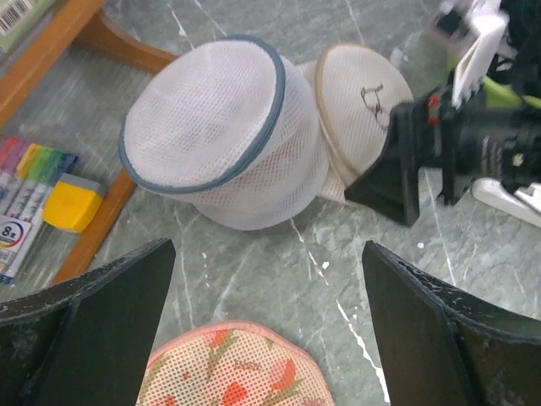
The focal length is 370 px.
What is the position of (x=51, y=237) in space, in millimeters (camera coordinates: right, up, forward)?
(-222, -35, 374)

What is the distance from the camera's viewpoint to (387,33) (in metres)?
0.51

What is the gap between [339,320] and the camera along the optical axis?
1.214ft

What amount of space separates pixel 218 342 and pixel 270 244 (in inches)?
4.72

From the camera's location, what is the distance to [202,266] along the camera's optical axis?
1.257ft

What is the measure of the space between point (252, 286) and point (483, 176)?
0.774 ft

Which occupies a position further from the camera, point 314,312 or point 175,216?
point 175,216

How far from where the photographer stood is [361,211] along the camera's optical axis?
1.357 ft

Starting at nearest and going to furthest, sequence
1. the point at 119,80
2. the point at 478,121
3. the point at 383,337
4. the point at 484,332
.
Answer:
1. the point at 484,332
2. the point at 383,337
3. the point at 478,121
4. the point at 119,80

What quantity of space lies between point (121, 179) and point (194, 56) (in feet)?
0.49

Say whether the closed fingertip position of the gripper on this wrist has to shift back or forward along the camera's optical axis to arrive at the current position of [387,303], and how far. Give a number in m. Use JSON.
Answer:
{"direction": "back", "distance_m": 0.035}

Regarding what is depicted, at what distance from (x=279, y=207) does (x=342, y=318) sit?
132 millimetres

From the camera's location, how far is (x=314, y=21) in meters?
0.51

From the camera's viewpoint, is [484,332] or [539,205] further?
[539,205]

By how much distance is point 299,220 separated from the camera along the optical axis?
40.5cm

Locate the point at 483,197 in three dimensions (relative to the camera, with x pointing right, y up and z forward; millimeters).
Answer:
(248, 6, 415)

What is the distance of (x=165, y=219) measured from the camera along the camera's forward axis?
398mm

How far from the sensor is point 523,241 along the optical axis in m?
0.41

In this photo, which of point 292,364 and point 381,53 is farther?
point 381,53

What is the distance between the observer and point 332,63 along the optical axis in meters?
0.39

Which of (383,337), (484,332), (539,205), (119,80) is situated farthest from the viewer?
(119,80)

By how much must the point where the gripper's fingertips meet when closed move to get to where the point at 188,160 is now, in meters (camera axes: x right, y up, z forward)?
(-0.068, 0.054, 0.159)

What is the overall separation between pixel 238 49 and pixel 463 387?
0.32 metres

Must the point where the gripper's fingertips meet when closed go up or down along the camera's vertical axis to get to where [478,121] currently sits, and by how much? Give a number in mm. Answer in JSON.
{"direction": "up", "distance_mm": 79}

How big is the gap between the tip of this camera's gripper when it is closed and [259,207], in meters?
0.20

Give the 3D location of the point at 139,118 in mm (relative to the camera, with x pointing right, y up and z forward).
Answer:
(-121, 78, 340)

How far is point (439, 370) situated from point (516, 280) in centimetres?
40.1
